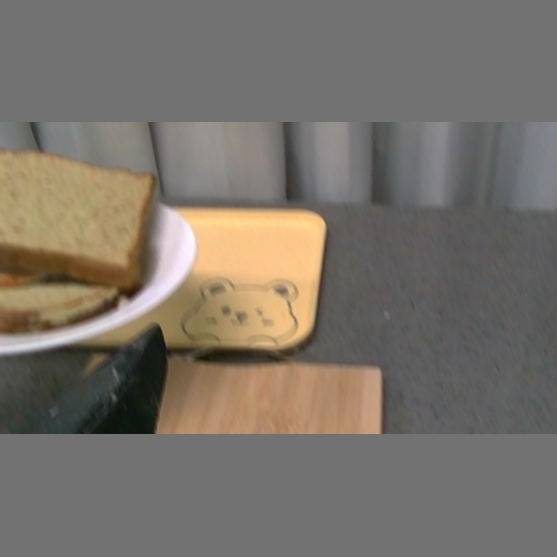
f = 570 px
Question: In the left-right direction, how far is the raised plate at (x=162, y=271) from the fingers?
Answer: 5.4 inches left

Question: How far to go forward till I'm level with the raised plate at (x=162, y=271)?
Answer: 10.1 inches

